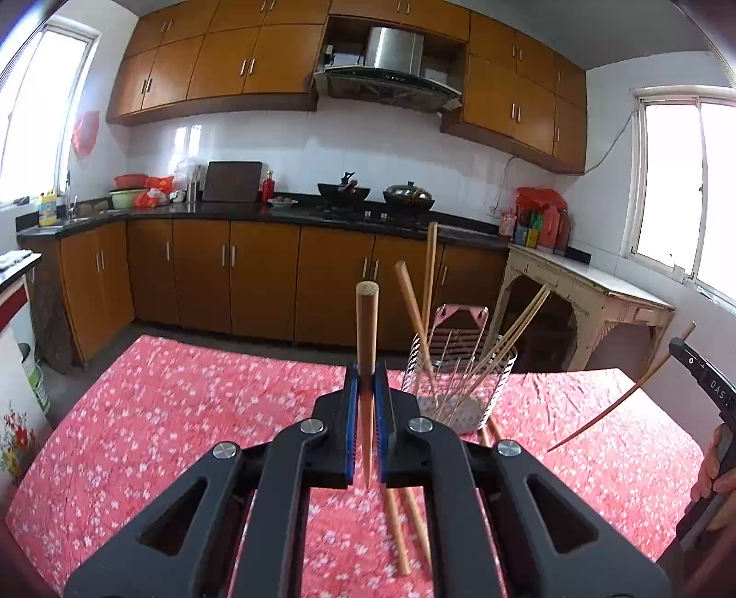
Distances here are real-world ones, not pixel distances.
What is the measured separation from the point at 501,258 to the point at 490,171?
81.8cm

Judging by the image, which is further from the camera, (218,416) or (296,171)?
(296,171)

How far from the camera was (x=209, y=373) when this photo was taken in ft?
1.285

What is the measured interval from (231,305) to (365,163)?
1.246 metres

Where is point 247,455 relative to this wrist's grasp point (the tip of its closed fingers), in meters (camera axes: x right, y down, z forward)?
(-0.035, 0.011, -0.062)

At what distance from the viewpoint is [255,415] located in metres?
0.338

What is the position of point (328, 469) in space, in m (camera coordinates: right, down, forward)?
(-0.010, 0.044, 0.064)

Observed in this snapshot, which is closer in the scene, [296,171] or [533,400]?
[533,400]

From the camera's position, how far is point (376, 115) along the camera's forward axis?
1.653 meters

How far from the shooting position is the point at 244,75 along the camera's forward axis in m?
1.153

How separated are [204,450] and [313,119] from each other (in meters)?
1.960

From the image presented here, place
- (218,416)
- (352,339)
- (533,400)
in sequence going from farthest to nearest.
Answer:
(352,339) → (533,400) → (218,416)

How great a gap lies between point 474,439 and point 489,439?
24 millimetres

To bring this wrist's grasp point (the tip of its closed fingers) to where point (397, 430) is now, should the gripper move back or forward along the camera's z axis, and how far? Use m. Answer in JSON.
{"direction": "back", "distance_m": 0.051}

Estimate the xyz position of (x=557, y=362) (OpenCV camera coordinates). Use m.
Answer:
(1.035, 0.346, 1.265)

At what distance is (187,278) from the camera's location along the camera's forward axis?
137.3 centimetres

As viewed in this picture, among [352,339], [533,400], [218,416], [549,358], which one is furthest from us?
[352,339]

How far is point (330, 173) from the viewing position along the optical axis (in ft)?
5.821

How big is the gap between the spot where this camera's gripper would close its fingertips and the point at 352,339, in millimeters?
1506

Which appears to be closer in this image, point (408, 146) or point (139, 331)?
point (139, 331)

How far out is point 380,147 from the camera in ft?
5.703

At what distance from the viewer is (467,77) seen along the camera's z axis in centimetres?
126.6

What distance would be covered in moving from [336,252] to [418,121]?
1.167 m

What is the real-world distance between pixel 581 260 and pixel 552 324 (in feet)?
2.495

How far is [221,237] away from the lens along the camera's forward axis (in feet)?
4.315

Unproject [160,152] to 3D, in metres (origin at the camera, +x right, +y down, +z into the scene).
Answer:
(-1.599, -1.132, 1.545)

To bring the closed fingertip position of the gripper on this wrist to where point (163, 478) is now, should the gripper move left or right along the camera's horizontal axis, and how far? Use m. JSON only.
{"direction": "left", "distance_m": 0.222}
